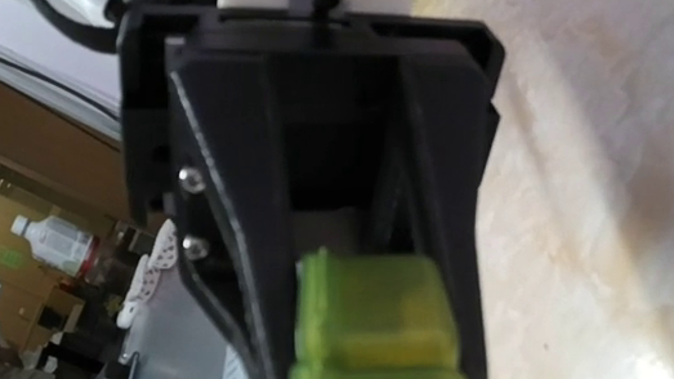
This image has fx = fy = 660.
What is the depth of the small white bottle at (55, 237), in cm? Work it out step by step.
Real span ~ 7.0 cm
Edge pixels: (44, 262), (64, 221)
Span in pixels = sqrt((64 - 44)**2 + (262 - 221)**2) = 46 px
Depth = focal length * real span / span in pixels = 660 * 7.0 / 46 = 100.4 cm
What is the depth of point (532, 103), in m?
0.298
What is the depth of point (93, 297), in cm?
638.2
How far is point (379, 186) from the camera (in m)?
0.174
